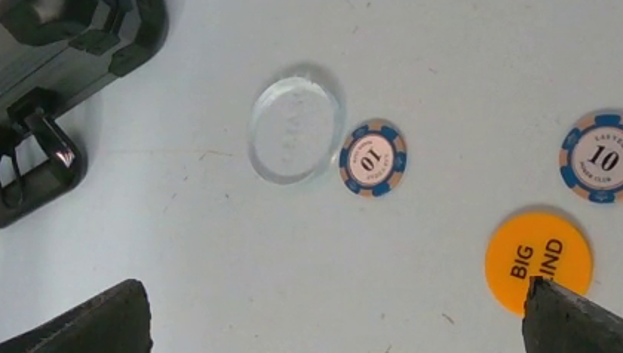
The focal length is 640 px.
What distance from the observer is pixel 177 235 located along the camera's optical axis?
0.422 meters

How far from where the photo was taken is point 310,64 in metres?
0.381

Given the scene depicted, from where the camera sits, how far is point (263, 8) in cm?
40.9

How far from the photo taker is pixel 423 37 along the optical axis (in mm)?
342

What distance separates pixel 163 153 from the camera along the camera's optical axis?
1.443 feet

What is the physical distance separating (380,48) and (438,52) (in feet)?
0.116

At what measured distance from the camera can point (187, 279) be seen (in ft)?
1.345

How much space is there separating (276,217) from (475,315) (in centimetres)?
13.2

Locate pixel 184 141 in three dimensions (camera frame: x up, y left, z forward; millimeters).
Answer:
(22, 84, 430)

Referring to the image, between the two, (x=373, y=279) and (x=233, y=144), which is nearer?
(x=373, y=279)

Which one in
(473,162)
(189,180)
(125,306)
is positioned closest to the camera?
(125,306)

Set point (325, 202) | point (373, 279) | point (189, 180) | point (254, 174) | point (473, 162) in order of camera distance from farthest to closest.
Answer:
point (189, 180), point (254, 174), point (325, 202), point (373, 279), point (473, 162)

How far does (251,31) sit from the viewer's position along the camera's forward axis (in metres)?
0.411

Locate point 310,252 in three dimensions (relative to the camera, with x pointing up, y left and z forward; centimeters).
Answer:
(-4.4, 0.0, 36.1)

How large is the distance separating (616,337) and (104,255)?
0.410m

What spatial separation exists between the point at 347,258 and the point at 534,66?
13.8 centimetres

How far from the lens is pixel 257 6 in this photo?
0.412 m

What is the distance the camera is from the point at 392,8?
356 millimetres

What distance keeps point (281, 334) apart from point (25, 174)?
0.246m

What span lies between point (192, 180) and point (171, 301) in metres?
0.080

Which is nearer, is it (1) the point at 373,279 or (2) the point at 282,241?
(1) the point at 373,279

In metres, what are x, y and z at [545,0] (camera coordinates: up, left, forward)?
(0.084, -0.113, 0.308)

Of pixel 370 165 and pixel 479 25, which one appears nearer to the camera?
pixel 479 25
